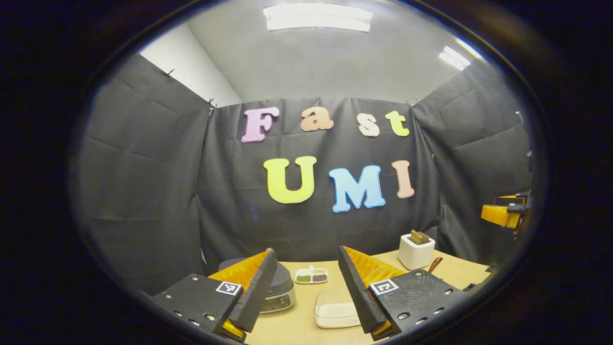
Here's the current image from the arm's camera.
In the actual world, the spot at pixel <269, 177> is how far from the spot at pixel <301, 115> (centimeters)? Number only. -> 62.2
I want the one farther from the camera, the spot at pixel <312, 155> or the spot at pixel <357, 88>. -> spot at pixel <357, 88>
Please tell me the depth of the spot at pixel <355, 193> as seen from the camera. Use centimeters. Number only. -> 97.4
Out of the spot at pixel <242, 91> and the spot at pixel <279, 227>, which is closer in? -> spot at pixel <279, 227>
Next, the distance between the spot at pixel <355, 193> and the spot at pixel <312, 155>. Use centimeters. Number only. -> 41.4
